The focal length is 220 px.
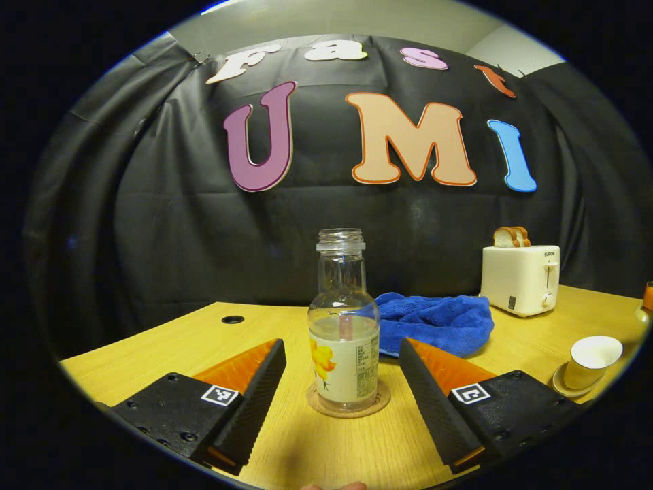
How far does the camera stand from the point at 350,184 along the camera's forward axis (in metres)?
0.494

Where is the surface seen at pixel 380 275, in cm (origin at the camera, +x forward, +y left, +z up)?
(50.9, -13.0, -8.5)

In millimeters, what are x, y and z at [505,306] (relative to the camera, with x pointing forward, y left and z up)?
(339, -390, -152)

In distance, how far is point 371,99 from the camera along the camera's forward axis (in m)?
0.476

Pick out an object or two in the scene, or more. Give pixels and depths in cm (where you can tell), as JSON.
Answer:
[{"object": "coaster", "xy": [382, 401], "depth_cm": 15.4}, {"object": "teacup", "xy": [592, 359]}, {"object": "water bottle", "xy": [344, 338]}]

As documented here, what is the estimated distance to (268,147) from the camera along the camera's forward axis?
19.57 inches

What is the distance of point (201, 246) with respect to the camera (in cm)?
52.4

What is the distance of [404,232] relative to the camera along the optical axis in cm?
49.5

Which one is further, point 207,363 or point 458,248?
point 458,248

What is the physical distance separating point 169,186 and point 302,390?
65.6 cm

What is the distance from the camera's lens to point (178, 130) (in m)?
0.494

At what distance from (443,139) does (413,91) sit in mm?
210

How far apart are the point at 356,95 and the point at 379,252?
50.6cm

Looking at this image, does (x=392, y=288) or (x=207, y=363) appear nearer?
(x=207, y=363)

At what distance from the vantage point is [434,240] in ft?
1.610

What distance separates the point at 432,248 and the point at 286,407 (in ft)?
1.597

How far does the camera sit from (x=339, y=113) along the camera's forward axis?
0.485m
